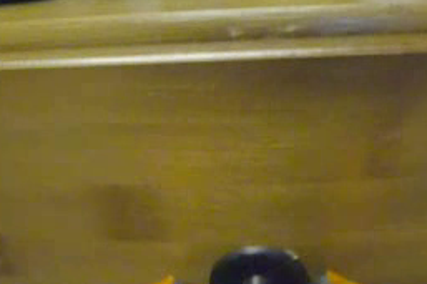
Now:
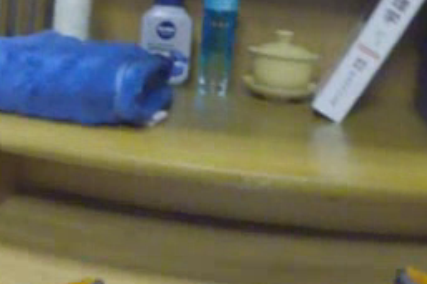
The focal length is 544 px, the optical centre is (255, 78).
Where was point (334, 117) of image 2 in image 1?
out of view
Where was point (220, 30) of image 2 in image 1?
out of view
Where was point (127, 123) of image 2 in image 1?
out of view
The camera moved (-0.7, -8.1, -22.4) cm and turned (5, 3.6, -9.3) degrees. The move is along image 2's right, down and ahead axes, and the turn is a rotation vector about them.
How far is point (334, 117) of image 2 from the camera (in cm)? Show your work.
Same point in image 1: out of view, so can't triangulate
Depth by eye ≈ 54.1 cm
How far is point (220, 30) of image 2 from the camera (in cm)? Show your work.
Same point in image 1: out of view, so can't triangulate
Depth by eye ≈ 61.4 cm
